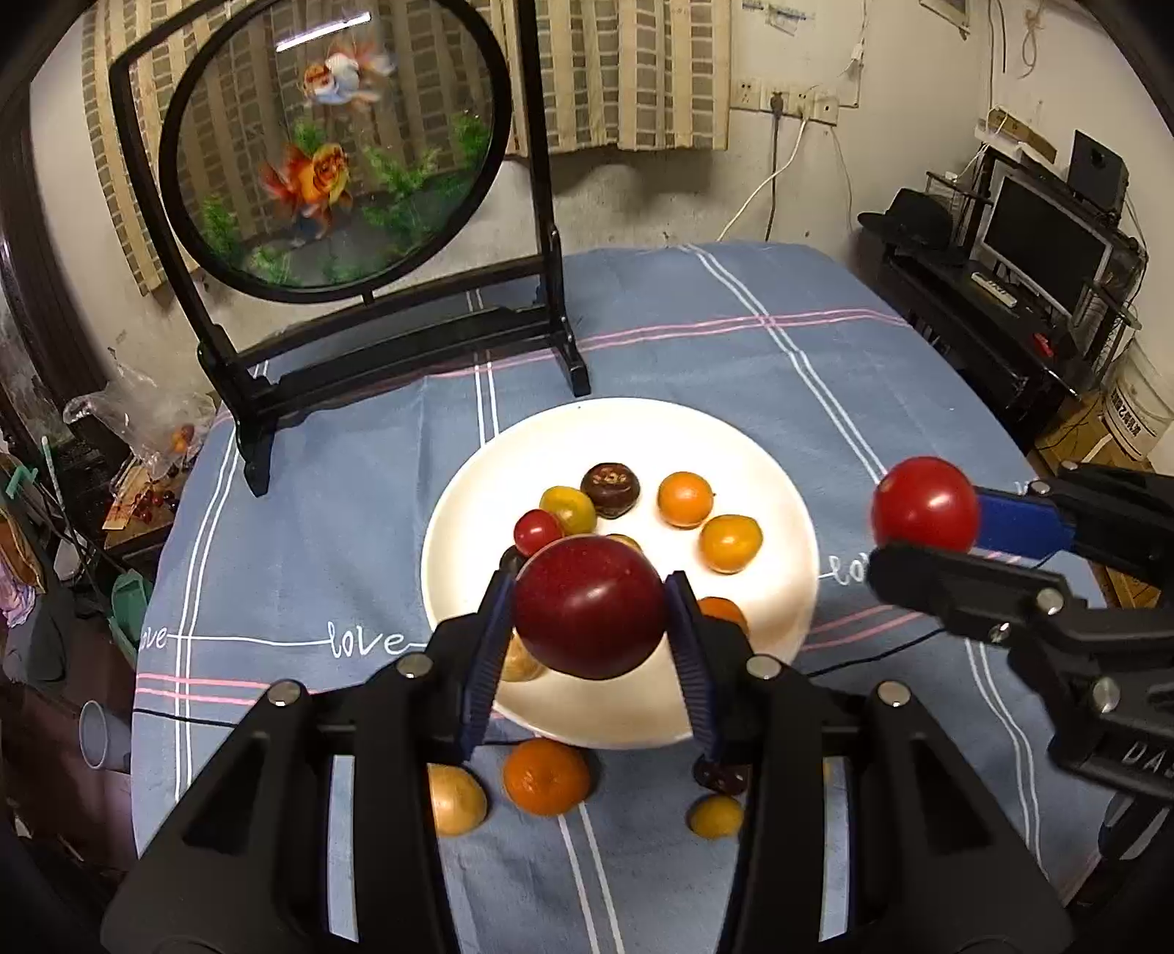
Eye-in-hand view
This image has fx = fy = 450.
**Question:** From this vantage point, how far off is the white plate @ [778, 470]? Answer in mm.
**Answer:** About 301 mm

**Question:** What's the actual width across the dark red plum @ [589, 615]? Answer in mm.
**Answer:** About 37 mm

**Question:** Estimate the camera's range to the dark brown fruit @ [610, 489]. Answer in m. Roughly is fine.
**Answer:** About 0.31 m

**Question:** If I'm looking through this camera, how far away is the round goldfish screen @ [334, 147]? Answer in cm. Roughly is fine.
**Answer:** About 24 cm

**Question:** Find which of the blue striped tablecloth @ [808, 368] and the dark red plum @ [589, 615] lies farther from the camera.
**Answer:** The blue striped tablecloth

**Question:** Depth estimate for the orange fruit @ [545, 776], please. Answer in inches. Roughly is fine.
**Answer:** About 7 in

